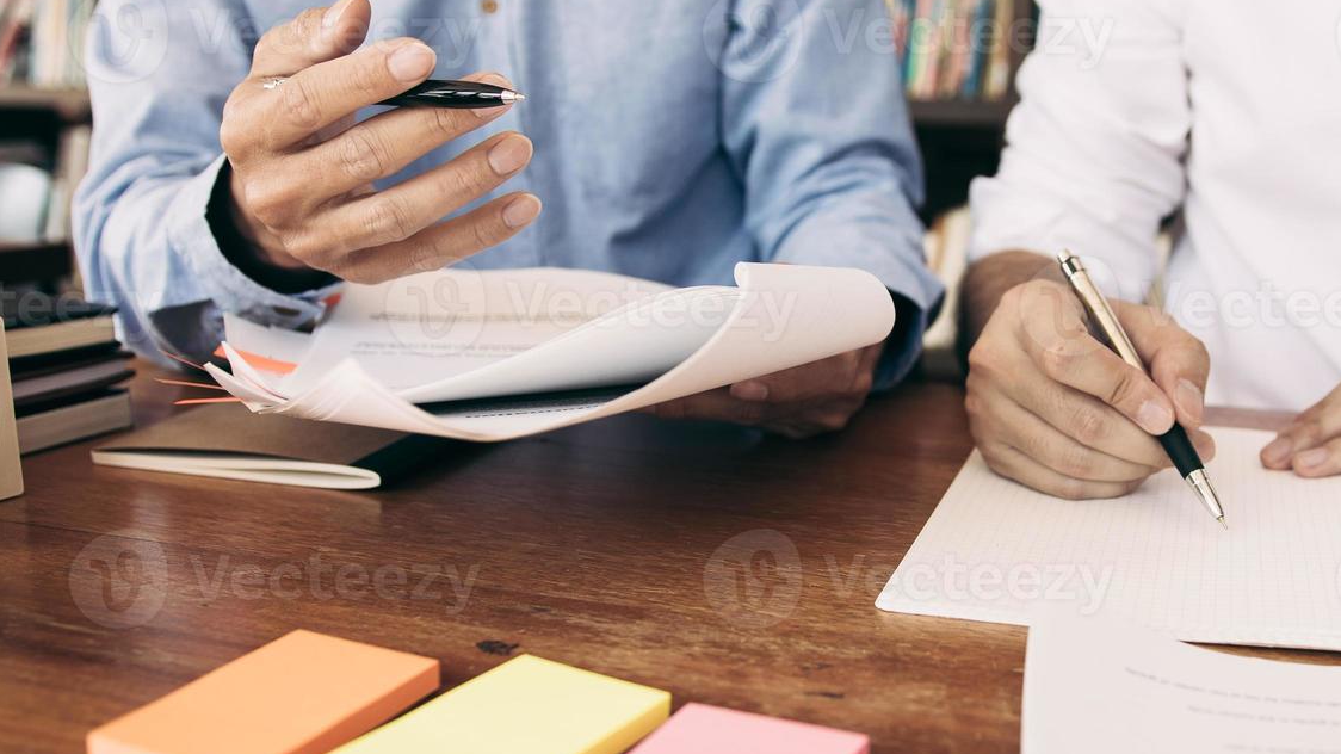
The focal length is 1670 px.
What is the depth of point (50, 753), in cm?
51.7
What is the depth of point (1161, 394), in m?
0.706
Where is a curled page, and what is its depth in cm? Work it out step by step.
Pixel: (566, 352)
Endpoints: (229, 389), (891, 310)
Size in the image = sqrt((891 - 229)^2 + (389 - 310)^2) = 667 px
Actual size ≈ 25.5 cm
Distance = focal length * actual size / size in the image = 1670 * 25.5 / 667 = 63.8 cm
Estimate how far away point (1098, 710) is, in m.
0.535
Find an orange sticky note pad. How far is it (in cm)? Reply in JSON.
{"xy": [263, 718], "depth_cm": 51.9}
